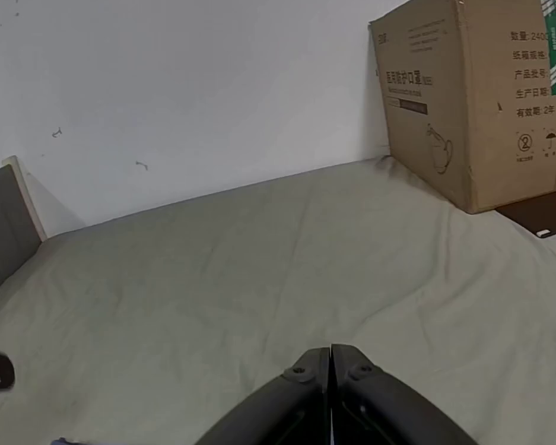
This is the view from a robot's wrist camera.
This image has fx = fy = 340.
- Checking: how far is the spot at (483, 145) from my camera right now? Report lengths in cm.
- 59.0 centimetres
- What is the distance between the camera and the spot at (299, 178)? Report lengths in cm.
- 115.3 centimetres
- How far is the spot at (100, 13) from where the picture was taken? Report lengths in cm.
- 98.8 centimetres
